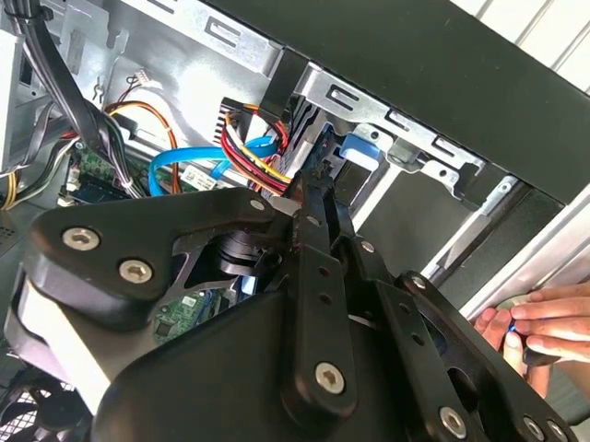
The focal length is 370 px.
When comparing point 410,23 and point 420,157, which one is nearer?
point 410,23

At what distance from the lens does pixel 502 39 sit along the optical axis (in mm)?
119

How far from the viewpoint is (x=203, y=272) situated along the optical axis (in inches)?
4.21

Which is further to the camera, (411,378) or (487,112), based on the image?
(487,112)

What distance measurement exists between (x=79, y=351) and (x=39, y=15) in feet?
0.52

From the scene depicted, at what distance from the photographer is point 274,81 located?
13.0 cm

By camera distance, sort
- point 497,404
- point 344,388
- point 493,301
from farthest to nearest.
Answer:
point 493,301
point 497,404
point 344,388

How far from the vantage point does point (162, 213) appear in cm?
8.7

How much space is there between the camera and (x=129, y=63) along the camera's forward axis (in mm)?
282

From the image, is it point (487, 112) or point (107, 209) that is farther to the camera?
point (487, 112)

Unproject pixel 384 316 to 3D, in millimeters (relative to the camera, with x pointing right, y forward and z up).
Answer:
(23, 90, -24)

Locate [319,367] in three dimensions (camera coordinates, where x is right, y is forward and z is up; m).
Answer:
(0.005, 0.063, -0.026)

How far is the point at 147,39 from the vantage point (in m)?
0.27

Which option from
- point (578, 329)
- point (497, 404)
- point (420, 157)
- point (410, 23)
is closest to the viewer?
point (497, 404)

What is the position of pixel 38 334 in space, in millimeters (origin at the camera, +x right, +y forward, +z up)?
(-51, 72, -23)

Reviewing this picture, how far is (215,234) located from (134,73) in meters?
0.24

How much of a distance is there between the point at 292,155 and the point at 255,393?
0.443 ft

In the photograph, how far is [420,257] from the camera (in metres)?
0.19

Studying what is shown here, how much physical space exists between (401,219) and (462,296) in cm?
8.7

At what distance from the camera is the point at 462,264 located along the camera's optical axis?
0.17 m

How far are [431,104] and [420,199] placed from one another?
0.12 metres

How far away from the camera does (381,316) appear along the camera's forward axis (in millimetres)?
92

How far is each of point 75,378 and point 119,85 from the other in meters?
0.28
